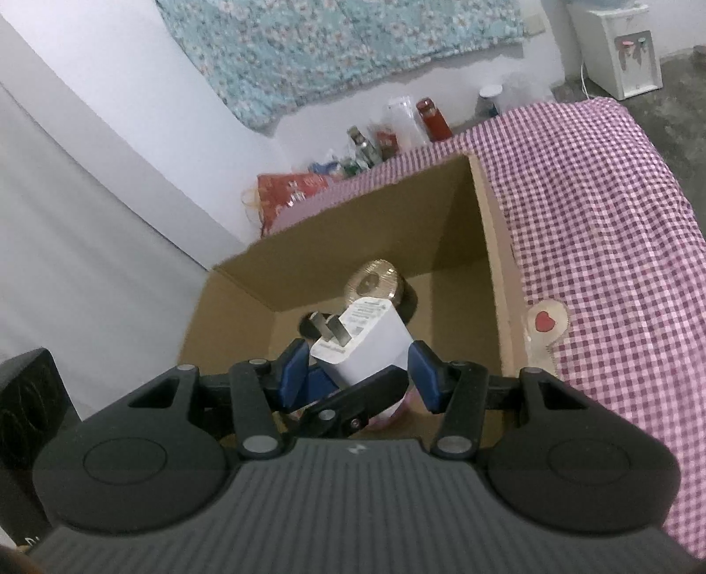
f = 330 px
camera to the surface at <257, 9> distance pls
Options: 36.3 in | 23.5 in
36.3 in
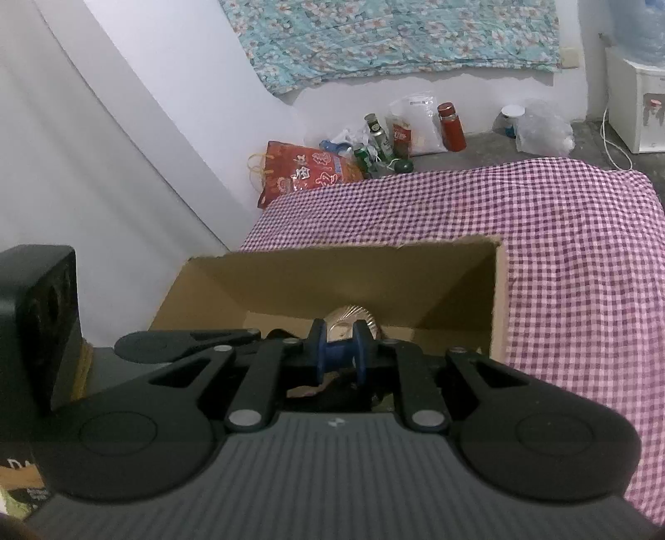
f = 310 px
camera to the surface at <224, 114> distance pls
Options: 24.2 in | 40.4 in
40.4 in
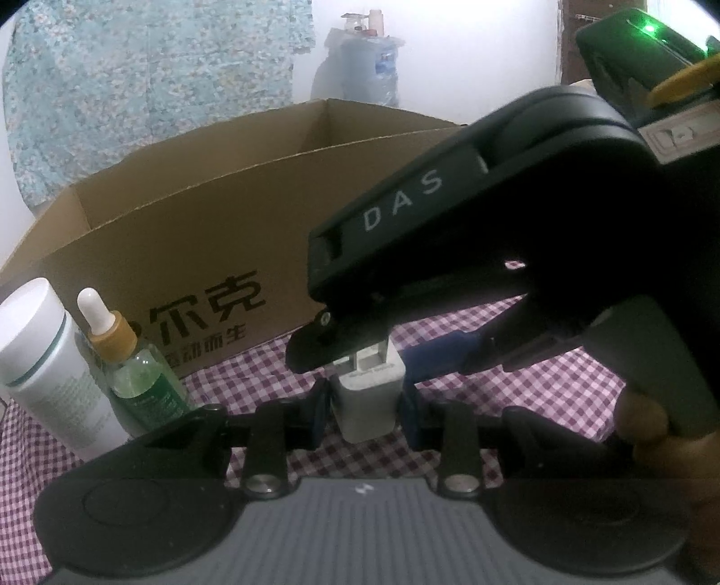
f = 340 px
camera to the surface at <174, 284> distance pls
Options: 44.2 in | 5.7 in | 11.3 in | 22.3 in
5.7 in
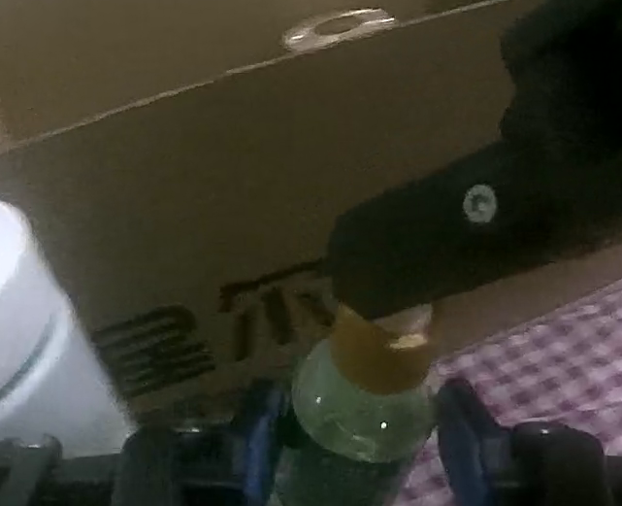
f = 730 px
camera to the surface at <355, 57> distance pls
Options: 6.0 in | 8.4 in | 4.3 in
6.0 in
